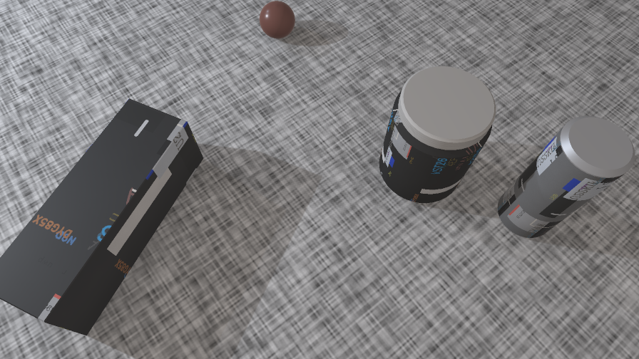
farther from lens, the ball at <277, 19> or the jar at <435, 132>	ball
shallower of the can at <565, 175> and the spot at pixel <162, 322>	can at <565, 175>
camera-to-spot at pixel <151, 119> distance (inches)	15.9
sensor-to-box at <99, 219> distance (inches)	14.1
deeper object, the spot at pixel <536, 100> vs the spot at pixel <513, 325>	spot at pixel <536, 100>
